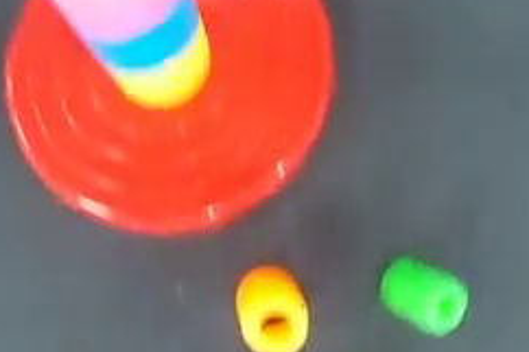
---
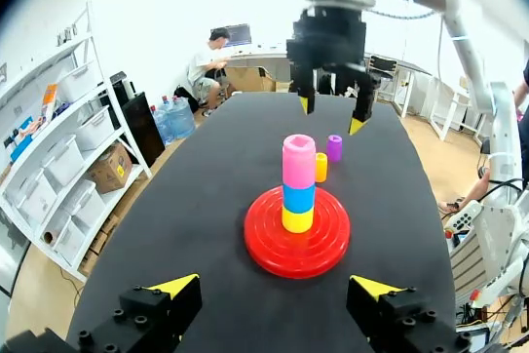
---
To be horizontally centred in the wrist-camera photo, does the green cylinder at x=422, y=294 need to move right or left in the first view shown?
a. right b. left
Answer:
b
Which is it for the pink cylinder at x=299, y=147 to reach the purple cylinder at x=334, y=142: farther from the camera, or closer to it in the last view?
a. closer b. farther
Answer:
b
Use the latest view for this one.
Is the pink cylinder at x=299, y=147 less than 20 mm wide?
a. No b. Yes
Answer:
a
